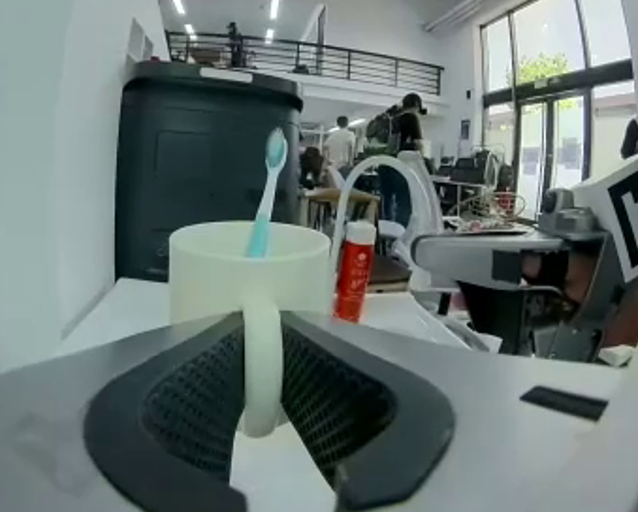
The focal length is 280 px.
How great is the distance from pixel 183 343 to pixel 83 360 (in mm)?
31

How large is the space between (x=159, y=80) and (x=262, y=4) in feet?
18.849

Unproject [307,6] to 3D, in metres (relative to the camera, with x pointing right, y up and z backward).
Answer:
(0.020, 4.905, -4.306)

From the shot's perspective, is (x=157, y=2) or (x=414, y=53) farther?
(x=414, y=53)

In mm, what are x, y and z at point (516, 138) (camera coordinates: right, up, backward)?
(4071, 2055, -5039)

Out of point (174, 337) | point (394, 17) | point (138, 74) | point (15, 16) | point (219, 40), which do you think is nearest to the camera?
point (174, 337)

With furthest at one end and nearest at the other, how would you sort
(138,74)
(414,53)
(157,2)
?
1. (414,53)
2. (157,2)
3. (138,74)

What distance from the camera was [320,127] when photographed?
5.377 metres

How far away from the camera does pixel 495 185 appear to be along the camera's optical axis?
5.167 metres

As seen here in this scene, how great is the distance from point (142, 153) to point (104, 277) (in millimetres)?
312

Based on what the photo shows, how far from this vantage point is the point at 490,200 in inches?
189.98

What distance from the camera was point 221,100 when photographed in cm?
60.4

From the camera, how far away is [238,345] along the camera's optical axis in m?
0.108

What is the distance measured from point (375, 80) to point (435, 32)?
6.752ft

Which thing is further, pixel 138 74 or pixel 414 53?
pixel 414 53

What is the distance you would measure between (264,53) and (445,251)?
5980 mm

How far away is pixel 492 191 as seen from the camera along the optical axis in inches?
196.63

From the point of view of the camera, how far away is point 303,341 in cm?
10.4

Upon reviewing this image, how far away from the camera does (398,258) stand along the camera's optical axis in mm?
1353

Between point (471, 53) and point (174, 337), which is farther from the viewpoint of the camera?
point (471, 53)

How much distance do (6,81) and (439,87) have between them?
24.852 feet

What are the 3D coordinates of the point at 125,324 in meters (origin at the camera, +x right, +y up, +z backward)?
(-0.329, -0.140, -0.440)

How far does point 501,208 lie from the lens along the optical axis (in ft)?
16.336
